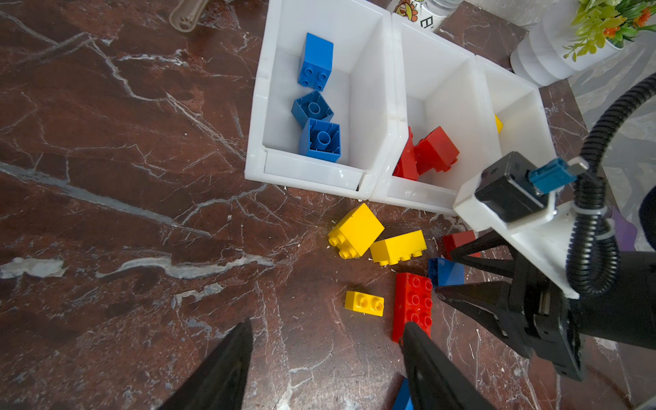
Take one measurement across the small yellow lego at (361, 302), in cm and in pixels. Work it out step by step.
Real size: about 3.6 cm
Opposite edges: (345, 299), (383, 307)
Apparent size = sqrt((383 - 345)^2 + (307 - 299)^2) = 39 px
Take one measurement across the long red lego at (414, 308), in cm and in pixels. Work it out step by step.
Real size: about 3.5 cm
Opposite edges: (394, 307), (430, 309)
Apparent size = sqrt((430 - 394)^2 + (309 - 307)^2) = 36 px
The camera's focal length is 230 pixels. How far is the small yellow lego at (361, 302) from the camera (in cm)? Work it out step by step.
Distance from the camera = focal length * real size / apparent size = 230 * 3.6 / 39 = 21.2 cm
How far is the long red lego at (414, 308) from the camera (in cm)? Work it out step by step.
Distance from the camera = focal length * real size / apparent size = 230 * 3.5 / 36 = 22.4 cm
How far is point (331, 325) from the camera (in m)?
0.217
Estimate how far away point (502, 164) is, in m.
0.147
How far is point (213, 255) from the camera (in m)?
0.198
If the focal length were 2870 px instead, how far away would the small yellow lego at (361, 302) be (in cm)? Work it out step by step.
Distance from the camera = focal length * real size / apparent size = 2870 * 3.6 / 39 = 264.9 cm
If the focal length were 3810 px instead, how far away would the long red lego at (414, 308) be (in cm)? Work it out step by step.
Distance from the camera = focal length * real size / apparent size = 3810 * 3.5 / 36 = 370.4 cm
